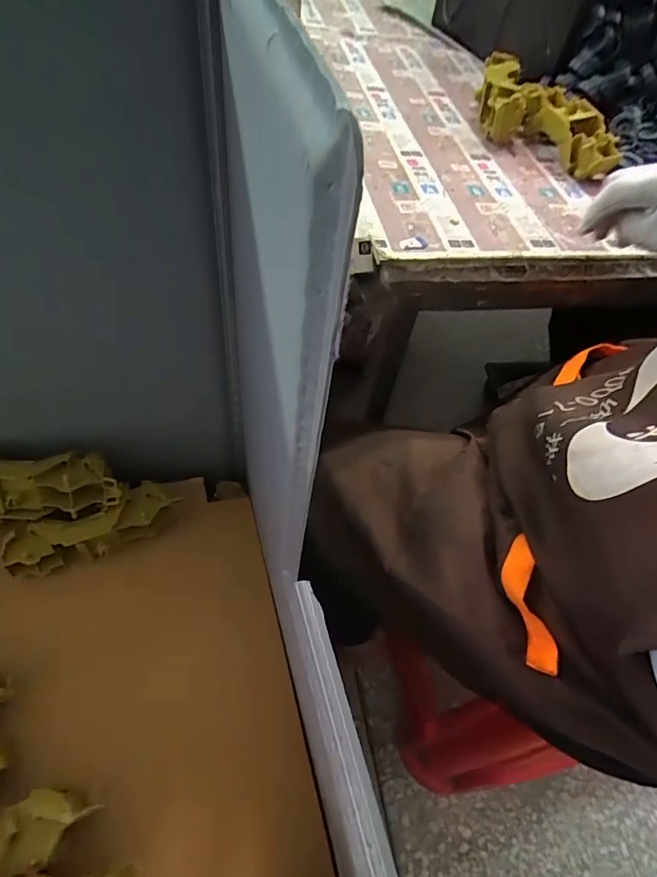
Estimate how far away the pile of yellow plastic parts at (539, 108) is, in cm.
62.6
